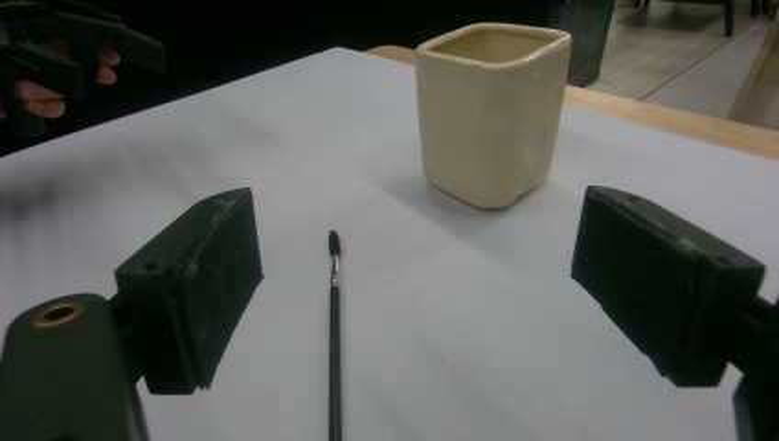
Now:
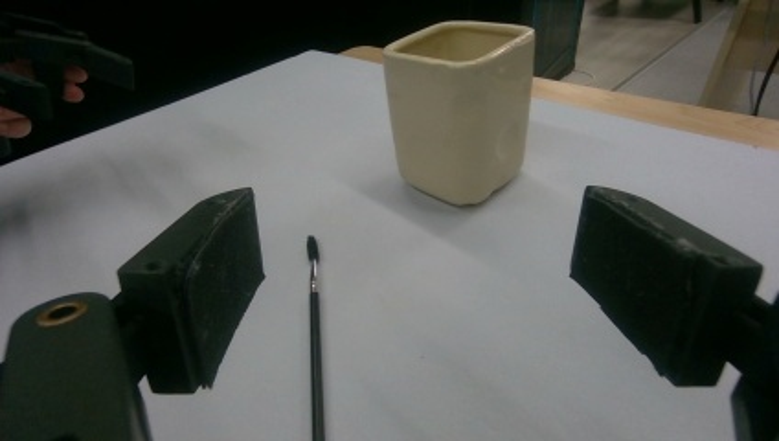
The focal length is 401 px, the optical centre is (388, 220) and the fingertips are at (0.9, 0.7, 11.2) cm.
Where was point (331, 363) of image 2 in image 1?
[349, 359]
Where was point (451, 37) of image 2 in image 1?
[484, 39]
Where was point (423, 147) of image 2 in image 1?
[451, 149]
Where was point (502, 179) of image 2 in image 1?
[528, 184]
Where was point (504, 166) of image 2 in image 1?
[531, 171]
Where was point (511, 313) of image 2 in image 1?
[531, 318]
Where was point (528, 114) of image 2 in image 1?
[558, 120]
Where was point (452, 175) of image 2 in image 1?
[479, 178]
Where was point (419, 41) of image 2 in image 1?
[453, 41]
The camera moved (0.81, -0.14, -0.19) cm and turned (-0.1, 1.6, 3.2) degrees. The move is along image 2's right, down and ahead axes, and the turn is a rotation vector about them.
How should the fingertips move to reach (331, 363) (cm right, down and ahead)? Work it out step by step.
In image 1: (349, 359)
Lens distortion: small
Without the rotation = (349, 359) rotated by (0.1, -1.6, -3.2) degrees = (346, 361)
Shift in x = 346 − 331 = 15 px
Pixels from centre = 346 − 388 = -42 px
Depth = (focal length × move right − pixels from centre × move ahead) / shift = (401 × 0.81 − (-42) × (-0.19)) / 15 = (324.81 − 7.98) / 15 = 316.83 / 15 = 21.1 cm
Right of the camera = (x − centre x) × depth / focal length = (331 − 388) × 21.1 / 401 = -3.0 cm
Down from the camera = (y − centre y) × depth / focal length = (363 − 220) × 21.1 / 401 = 7.5 cm
From the fingertips = (right, down, depth) − fingertips = (-3.0, 7.5, 21.1) − (0.9, 0.7, 11.2) = (-3.9, 6.8, 9.9) cm
Between the fingers? no
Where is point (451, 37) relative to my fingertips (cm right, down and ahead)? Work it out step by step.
In image 1: (484, 39)
Lens distortion: small
Without the rotation = (484, 39) rotated by (0.1, -1.6, -3.2) degrees = (462, 34)
Shift in x = 462 − 451 = 11 px
Pixels from centre = 462 − 388 = 74 px
Depth = (focal length × move right − pixels from centre × move ahead) / shift = (401 × 0.81 − 74 × (-0.19)) / 11 = (324.81 − (-14.06)) / 11 = 338.87 / 11 = 30.8 cm
Right of the camera = (x − centre x) × depth / focal length = (451 − 388) × 30.8 / 401 = 4.8 cm
Down from the camera = (y − centre y) × depth / focal length = (37 − 220) × 30.8 / 401 = -14.1 cm
From the fingertips = (right, down, depth) − fingertips = (4.8, -14.1, 30.8) − (0.9, 0.7, 11.2) = (3.9, -14.8, 19.6) cm
Between the fingers? no
